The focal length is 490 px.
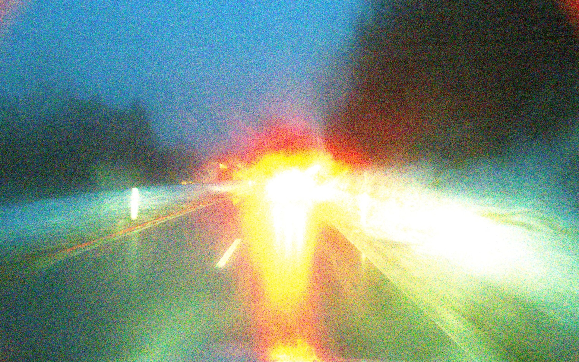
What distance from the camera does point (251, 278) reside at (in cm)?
730

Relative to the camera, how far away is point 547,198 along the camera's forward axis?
8.68 m

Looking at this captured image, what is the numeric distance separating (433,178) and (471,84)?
4.48 metres

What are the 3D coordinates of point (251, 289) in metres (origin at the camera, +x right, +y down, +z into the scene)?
(-0.59, 1.46, 6.66)

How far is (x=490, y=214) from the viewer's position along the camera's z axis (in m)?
10.1

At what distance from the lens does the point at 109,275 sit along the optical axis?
7.44 m

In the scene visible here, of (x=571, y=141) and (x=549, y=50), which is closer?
(x=571, y=141)

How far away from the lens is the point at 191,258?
904cm

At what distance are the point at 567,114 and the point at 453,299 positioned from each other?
9250 millimetres

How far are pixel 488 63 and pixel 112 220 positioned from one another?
12.2 meters

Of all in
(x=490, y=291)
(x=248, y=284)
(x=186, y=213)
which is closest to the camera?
(x=490, y=291)

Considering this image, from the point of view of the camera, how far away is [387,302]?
614 cm

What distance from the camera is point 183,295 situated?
20.8 ft

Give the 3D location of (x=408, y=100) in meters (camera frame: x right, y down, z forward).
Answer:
(5.46, -3.51, 23.27)

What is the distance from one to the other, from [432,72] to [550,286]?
1432 cm

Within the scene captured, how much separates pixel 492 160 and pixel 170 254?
9549 mm

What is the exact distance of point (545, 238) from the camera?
7661 millimetres

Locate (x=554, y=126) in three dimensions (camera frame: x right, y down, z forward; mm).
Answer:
(6913, -1297, 12942)

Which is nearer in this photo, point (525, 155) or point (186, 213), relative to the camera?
point (525, 155)

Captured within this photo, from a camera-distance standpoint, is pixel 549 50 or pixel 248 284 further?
pixel 549 50

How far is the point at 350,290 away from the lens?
6.69 m

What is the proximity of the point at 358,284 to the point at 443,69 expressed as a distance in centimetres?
1386

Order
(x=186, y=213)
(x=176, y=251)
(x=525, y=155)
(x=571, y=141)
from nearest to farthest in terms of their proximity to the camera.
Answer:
(x=176, y=251) → (x=571, y=141) → (x=525, y=155) → (x=186, y=213)
